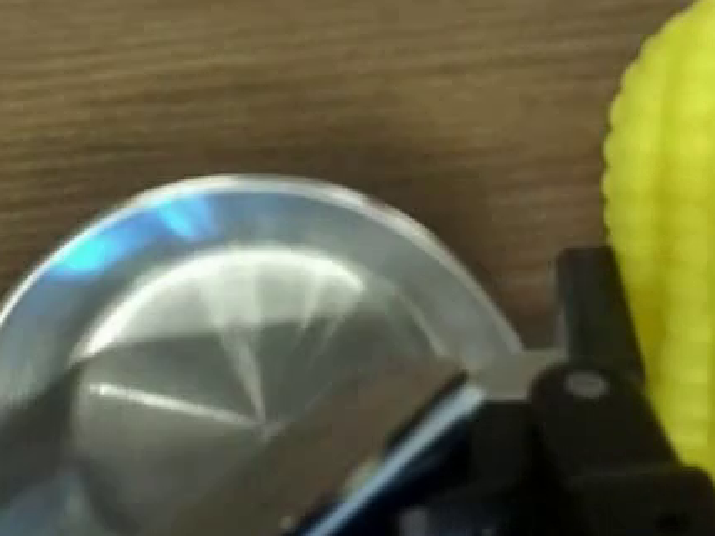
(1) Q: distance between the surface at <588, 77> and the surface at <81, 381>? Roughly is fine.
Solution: approx 15 centimetres
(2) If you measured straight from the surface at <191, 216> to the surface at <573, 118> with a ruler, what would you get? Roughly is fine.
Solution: Around 10 centimetres.
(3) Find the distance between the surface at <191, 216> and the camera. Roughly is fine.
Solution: About 31 centimetres.
